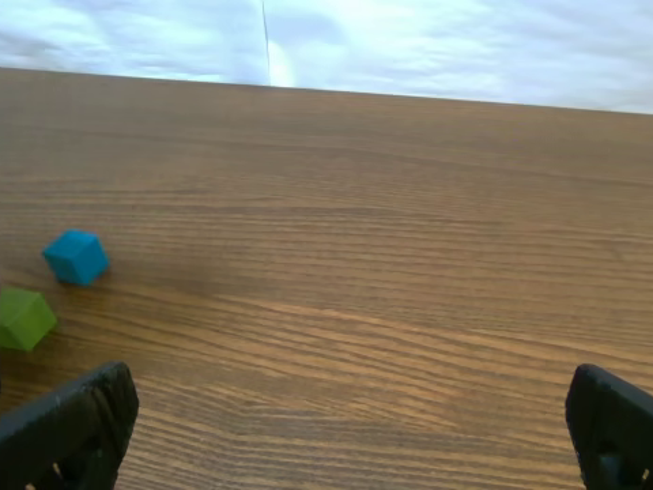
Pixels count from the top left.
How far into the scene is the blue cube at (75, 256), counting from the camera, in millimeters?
312 millimeters
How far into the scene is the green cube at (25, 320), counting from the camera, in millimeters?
274 millimeters
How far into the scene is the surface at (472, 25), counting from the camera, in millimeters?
501 millimeters
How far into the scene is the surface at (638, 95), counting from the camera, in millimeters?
506 millimeters
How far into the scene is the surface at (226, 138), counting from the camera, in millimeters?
495 millimeters
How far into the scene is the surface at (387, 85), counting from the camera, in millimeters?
569 millimeters
